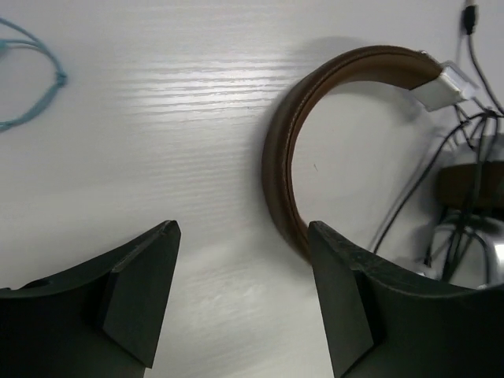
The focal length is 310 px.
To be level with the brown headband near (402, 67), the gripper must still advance 9.3 centimeters.
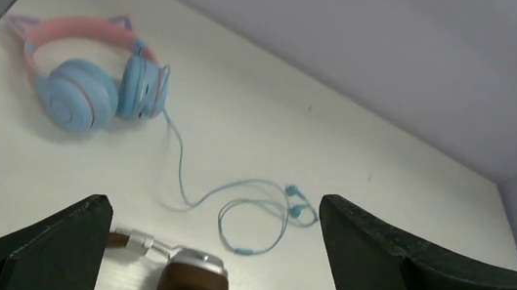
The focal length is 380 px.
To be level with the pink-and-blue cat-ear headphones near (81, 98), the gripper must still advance 23.4 centimeters.
